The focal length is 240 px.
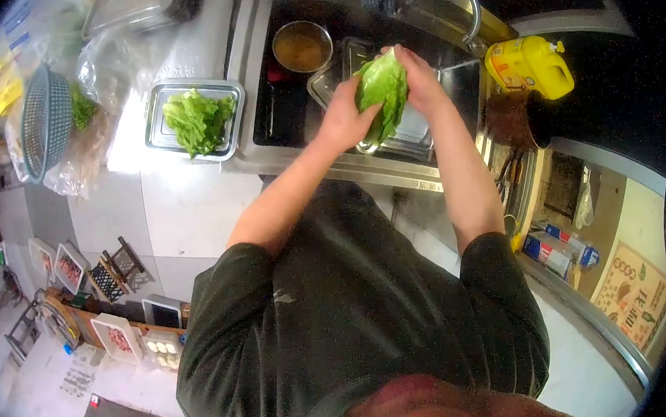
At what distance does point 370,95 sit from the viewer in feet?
1.199

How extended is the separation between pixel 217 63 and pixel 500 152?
89.1cm

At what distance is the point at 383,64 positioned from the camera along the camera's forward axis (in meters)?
0.348

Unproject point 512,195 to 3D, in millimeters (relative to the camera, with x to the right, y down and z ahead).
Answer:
(684, -57, 730)

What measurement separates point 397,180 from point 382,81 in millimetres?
317

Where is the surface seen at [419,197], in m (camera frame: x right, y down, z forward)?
(0.486, -0.064, 1.296)

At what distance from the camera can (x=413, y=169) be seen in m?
0.662

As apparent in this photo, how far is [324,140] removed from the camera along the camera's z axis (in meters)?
0.371

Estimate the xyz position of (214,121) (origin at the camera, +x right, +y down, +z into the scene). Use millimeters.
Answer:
(-258, -199, 469)

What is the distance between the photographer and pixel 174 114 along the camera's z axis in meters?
0.439

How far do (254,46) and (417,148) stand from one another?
23.96 inches

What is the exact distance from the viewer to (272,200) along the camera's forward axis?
0.353m

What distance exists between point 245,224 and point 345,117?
8.83 inches

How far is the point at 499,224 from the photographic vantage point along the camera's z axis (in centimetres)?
32.6

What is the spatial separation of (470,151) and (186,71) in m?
0.619

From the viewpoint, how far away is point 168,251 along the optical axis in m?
1.284

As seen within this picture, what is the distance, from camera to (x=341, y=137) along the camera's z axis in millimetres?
372
